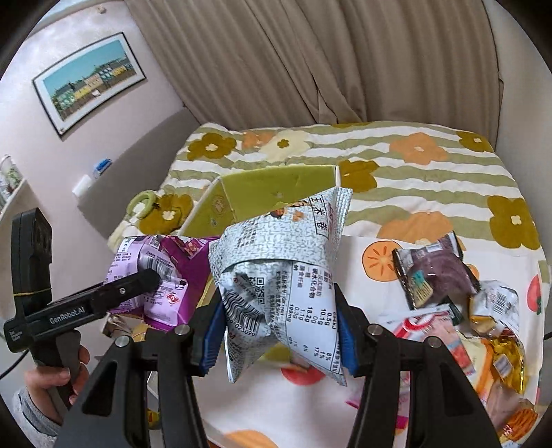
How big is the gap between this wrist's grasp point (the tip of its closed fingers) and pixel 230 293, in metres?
0.040

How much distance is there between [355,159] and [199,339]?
88.4 centimetres

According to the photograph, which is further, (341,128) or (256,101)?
(256,101)

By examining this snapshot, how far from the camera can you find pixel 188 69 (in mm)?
1039

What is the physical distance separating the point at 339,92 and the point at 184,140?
103.6 cm

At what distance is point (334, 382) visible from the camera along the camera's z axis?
0.751ft

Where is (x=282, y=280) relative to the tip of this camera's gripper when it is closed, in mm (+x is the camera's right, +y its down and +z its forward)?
(2, -16, -34)

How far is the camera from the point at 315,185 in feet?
1.187

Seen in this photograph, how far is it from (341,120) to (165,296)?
1298 mm

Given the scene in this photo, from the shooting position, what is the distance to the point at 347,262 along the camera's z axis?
0.344 meters

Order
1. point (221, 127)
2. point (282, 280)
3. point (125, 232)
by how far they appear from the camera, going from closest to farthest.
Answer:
point (282, 280) < point (125, 232) < point (221, 127)

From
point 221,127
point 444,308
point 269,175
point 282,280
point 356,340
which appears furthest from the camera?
point 221,127

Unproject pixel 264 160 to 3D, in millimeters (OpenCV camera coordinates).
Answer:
(-60, -371, 1013)

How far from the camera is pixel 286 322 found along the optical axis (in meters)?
0.094

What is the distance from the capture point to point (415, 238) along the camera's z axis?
0.508 meters

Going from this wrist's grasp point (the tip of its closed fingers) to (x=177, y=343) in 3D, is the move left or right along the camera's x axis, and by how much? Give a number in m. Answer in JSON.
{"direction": "left", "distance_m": 0.039}

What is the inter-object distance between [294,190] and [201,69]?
4.371 ft

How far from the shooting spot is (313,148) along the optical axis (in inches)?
38.03

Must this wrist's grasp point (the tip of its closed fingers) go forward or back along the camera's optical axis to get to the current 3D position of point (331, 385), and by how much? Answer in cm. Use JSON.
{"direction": "forward", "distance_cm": 9.8}

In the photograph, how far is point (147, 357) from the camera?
2.42 inches

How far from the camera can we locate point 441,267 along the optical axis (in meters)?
0.211

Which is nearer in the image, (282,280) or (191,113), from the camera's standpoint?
(282,280)

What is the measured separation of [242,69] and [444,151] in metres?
1.240

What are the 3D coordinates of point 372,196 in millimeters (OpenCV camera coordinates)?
(321, -129, 648)

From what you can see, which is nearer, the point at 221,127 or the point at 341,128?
the point at 341,128

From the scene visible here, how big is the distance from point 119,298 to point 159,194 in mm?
986

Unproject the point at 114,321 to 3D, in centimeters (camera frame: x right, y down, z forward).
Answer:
(-98.3, 52.1, 92.1)
